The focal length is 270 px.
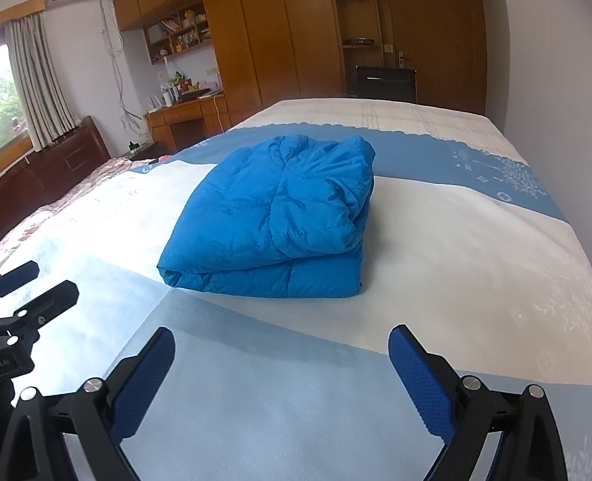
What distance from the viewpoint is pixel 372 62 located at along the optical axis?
1825mm

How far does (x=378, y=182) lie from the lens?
1.449 feet

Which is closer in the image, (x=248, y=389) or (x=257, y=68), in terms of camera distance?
(x=248, y=389)

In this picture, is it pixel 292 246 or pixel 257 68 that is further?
pixel 257 68

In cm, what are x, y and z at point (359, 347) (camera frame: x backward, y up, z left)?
(-22.0, -9.5, -5.8)

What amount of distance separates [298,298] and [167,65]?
3.50m

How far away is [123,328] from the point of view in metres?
0.26

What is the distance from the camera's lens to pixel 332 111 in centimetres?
86.2

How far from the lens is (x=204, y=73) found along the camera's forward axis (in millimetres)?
2605

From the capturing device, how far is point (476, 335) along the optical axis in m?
0.20

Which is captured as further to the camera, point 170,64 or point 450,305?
point 170,64

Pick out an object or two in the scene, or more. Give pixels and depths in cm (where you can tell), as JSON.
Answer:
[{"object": "bed", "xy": [411, 116], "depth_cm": 79.6}, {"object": "dark chair", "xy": [385, 82], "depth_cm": 158.3}, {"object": "dark wooden headboard", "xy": [21, 198]}]

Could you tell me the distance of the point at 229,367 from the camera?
21.6 centimetres

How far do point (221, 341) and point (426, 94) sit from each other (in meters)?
2.89

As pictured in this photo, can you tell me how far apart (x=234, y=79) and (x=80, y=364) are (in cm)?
244.6

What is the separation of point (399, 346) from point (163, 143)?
3.26 m

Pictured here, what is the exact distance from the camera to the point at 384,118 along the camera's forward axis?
76.0cm

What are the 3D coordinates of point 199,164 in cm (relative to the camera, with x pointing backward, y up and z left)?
(-61.7, 19.4, 24.1)
